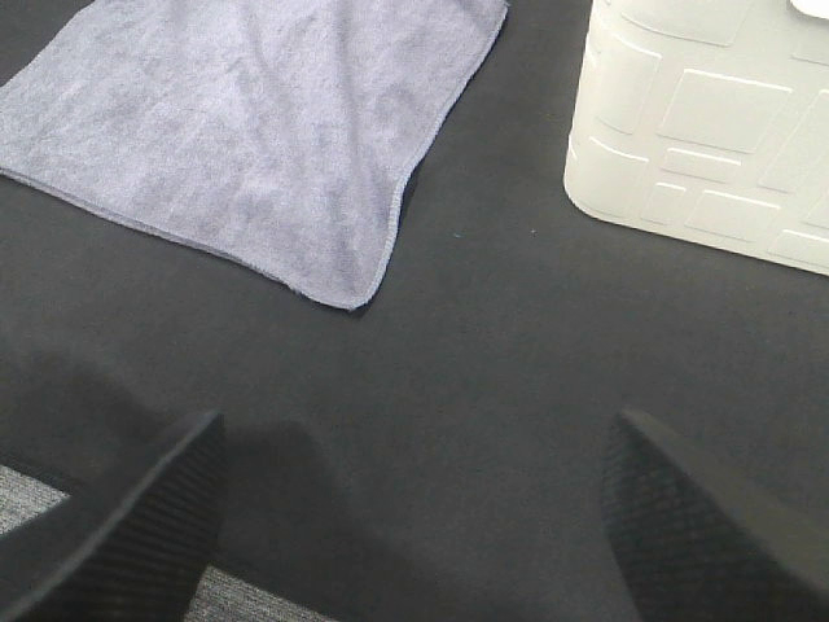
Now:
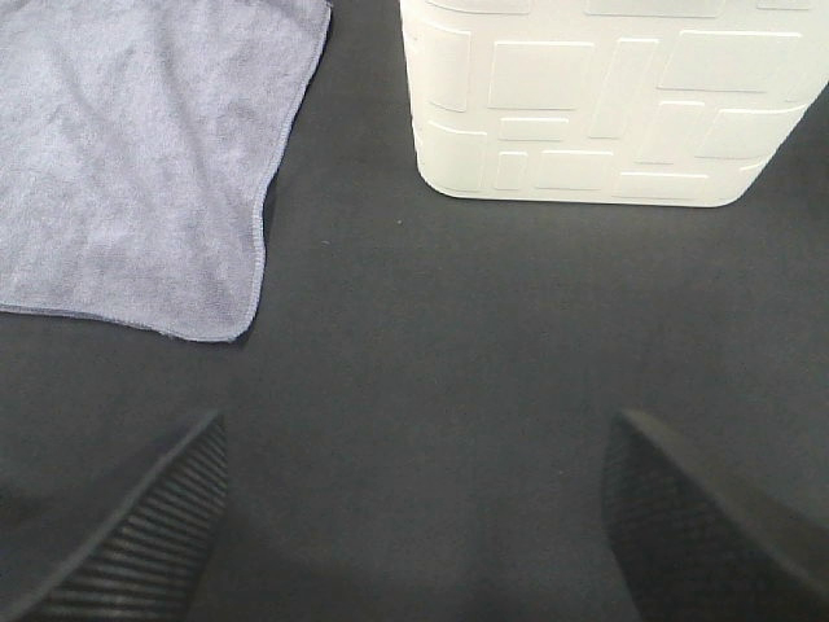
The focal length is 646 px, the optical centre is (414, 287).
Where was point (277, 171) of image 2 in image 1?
[424, 158]
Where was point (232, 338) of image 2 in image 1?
[352, 308]
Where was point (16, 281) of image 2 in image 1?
[171, 211]
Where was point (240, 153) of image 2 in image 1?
[393, 134]
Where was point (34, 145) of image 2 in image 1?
[210, 91]
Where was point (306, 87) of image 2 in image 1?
[467, 81]
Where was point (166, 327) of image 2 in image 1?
[295, 282]
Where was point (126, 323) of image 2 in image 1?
[259, 271]
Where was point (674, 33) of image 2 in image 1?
out of view
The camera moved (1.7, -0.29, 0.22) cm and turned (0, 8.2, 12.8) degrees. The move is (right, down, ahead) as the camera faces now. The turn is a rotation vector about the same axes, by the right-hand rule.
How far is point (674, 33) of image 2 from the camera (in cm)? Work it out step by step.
In image 1: out of view, so can't triangulate
Depth ≈ 30.0 cm
